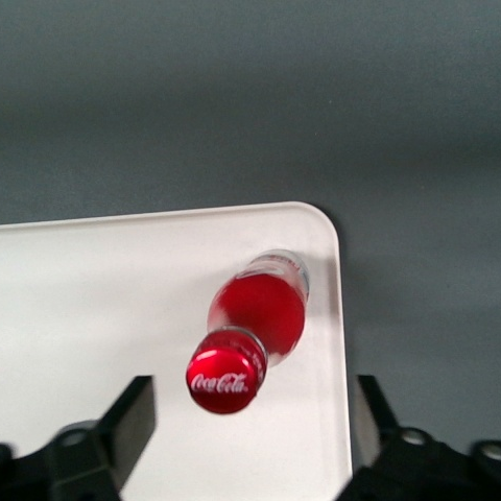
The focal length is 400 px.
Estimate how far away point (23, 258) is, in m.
0.339
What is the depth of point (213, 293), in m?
0.329
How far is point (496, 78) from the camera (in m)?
0.295
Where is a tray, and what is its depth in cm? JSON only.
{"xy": [57, 310], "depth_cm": 34.2}
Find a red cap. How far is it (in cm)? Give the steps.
Location: (227, 365)
Opposite edges: (207, 409), (246, 331)
Size in pixels = sqrt((246 - 207)**2 + (409 - 331)**2) = 87 px
Real size ~ 3.2 cm
Depth = focal length * real size / size in pixels = 400 * 3.2 / 87 = 14.7 cm
